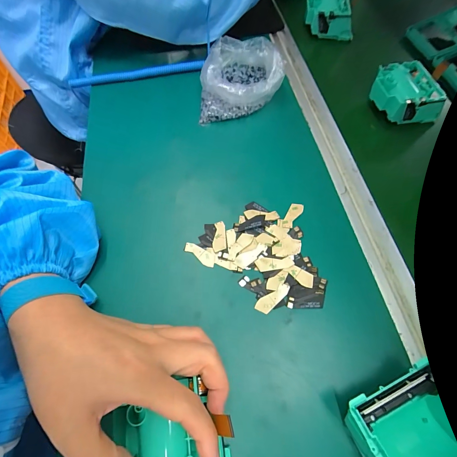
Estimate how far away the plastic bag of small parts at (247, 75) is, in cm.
38.3
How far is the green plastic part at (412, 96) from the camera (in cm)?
36.2
